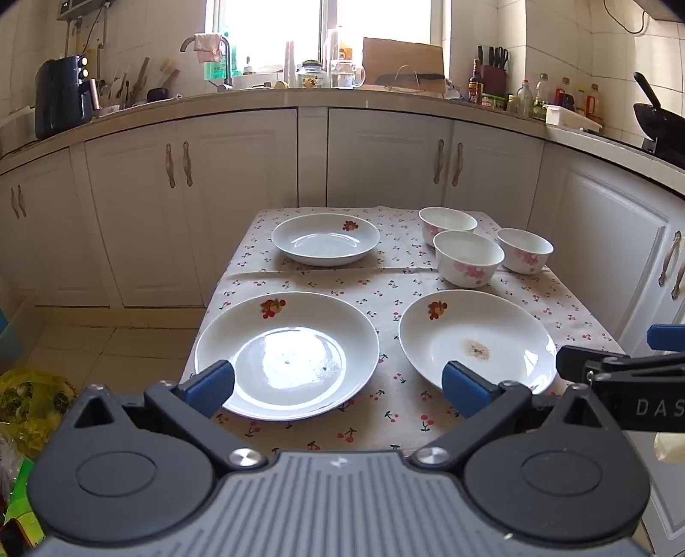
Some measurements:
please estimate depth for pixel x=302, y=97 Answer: 72.9 cm
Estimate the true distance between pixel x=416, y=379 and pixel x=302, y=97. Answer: 75.2 cm
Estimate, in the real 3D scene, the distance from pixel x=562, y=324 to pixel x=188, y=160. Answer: 98.7 cm
